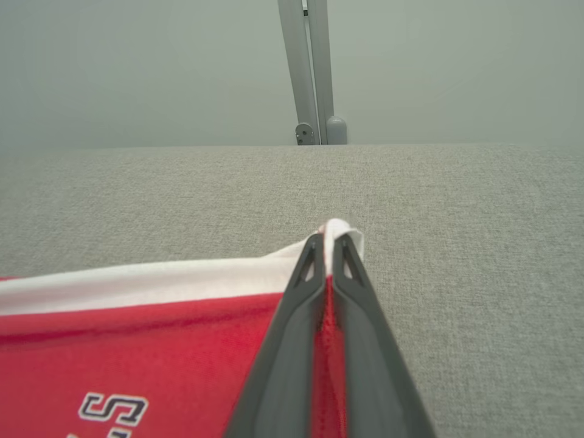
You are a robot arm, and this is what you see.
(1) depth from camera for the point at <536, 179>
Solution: Looks like 8.2 inches.
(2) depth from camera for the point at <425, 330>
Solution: Looks like 5.4 inches.
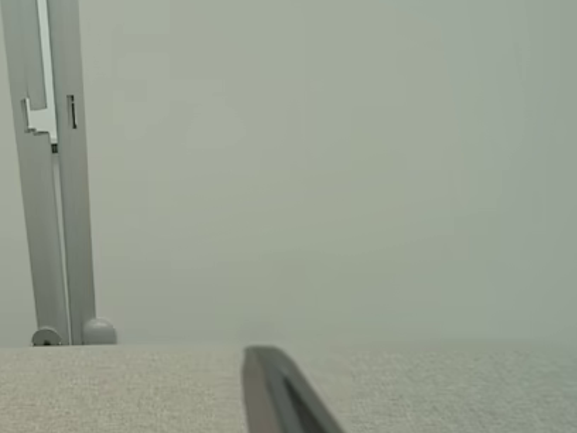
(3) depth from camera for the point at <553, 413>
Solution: Looks like 17.5 inches.
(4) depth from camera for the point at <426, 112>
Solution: Looks like 31.7 inches.
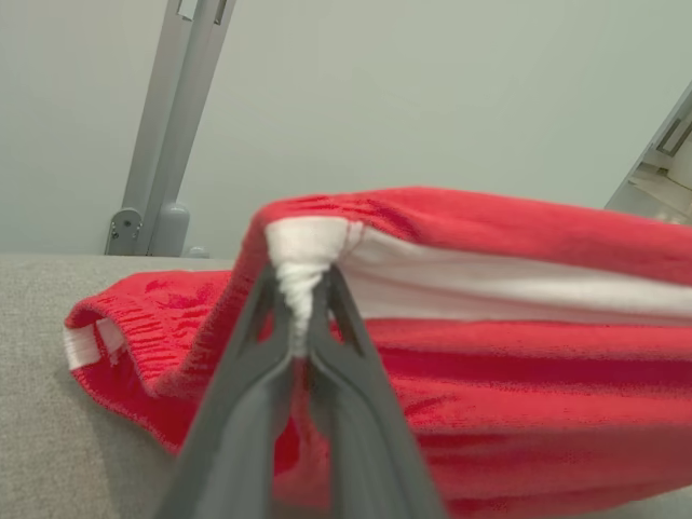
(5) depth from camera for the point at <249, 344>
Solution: Looks like 3.2 inches.
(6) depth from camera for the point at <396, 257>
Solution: Looks like 4.0 inches.
